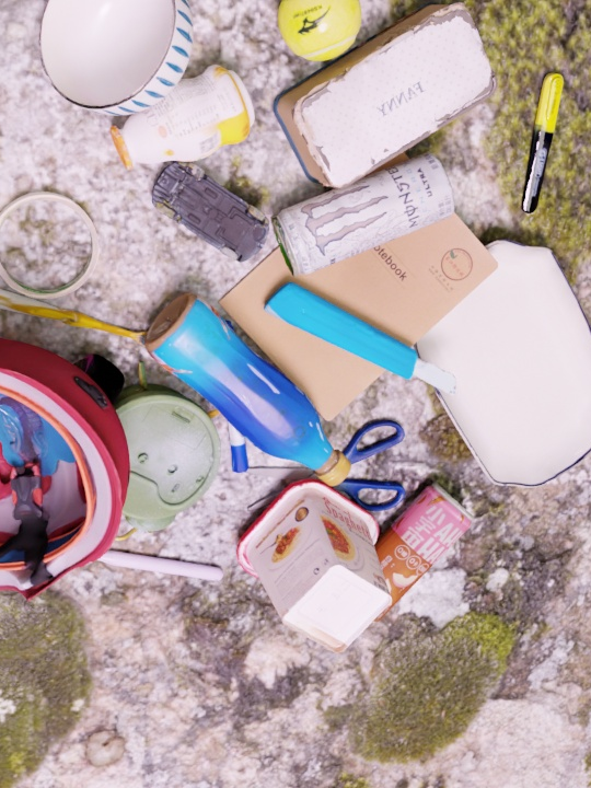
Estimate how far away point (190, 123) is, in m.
0.754
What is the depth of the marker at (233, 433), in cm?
90.7
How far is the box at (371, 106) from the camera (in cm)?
82.7
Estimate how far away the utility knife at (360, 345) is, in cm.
87.9
